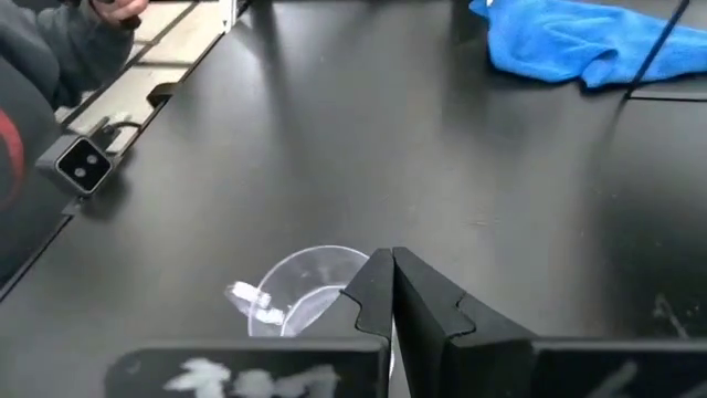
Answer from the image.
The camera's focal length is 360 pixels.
[INFO] depth to point (x=392, y=177): 340 millimeters.
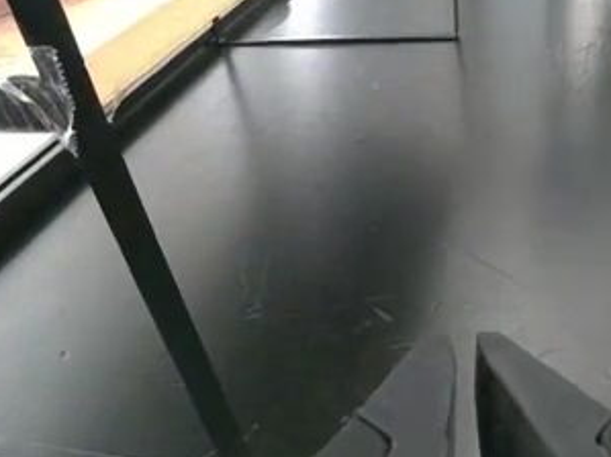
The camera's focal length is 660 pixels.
[INFO] depth to point (x=520, y=437): 74 millimeters.
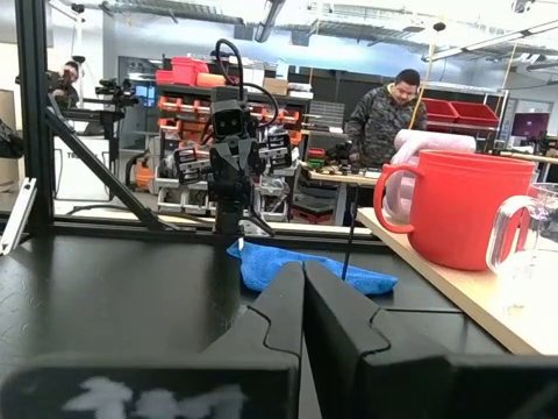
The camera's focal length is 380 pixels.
[INFO] depth to point (x=523, y=350): 224 millimeters.
